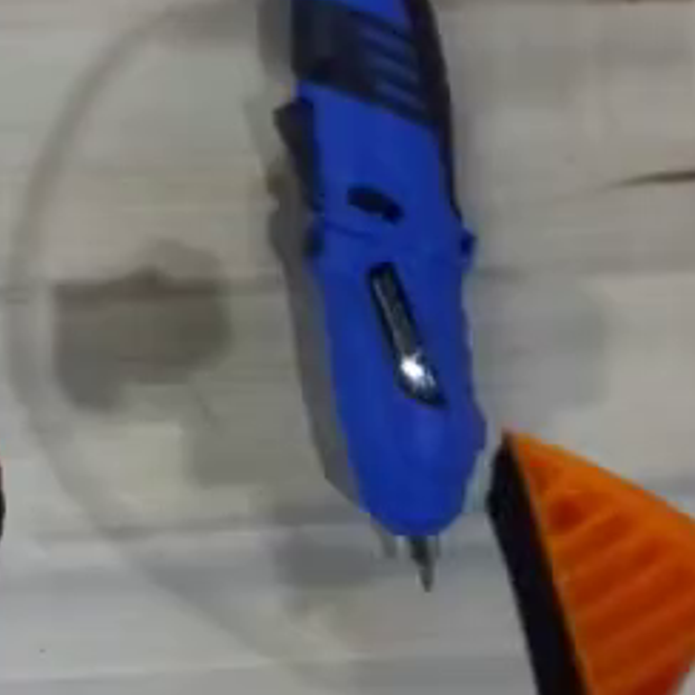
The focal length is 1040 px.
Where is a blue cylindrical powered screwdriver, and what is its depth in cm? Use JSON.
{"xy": [377, 234], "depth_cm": 32.2}
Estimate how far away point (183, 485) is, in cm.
38.2
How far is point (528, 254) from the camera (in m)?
0.367
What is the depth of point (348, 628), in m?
0.400
